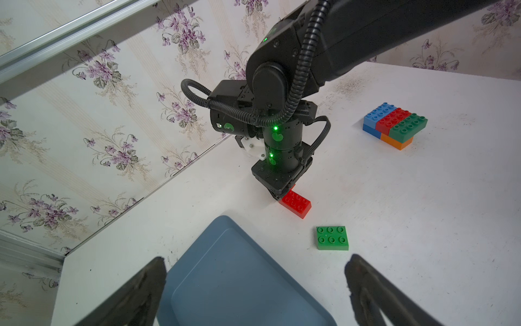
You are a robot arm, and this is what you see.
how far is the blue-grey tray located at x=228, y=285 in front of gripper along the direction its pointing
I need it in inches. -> It's 5.4 in.
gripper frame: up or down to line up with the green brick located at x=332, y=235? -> It's down.
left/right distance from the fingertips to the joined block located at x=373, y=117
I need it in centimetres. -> 26.2 cm right, more or less.
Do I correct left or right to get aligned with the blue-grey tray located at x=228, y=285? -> Left, as far as I can tell.
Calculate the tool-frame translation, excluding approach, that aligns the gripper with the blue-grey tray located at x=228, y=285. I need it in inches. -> Move 2.0 in left and 9.8 in down.
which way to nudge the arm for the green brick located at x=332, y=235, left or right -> Right, that's it.
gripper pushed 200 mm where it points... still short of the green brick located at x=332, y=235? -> nope
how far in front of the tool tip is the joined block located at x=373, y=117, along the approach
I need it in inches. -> 13.7 in forward.
